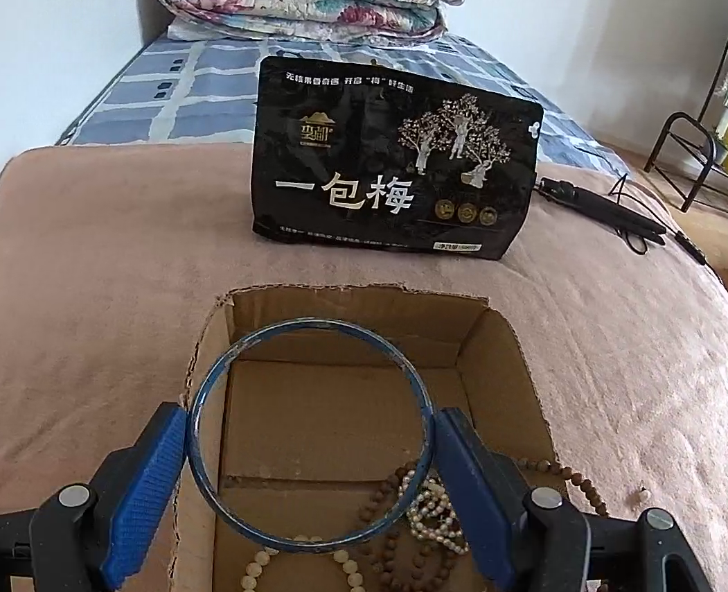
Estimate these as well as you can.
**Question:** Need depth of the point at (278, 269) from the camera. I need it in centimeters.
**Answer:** About 33.5 centimeters from the camera.

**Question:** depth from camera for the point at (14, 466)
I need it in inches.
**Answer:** It's about 7.0 inches away.

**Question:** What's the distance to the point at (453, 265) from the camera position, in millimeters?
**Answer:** Estimated at 381 millimeters.

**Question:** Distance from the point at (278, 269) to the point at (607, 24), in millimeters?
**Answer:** About 1974 millimeters, straight-line.

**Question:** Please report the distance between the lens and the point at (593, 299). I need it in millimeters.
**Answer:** The point at (593, 299) sits about 392 millimeters away.

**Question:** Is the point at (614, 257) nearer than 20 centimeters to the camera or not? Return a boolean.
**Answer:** False

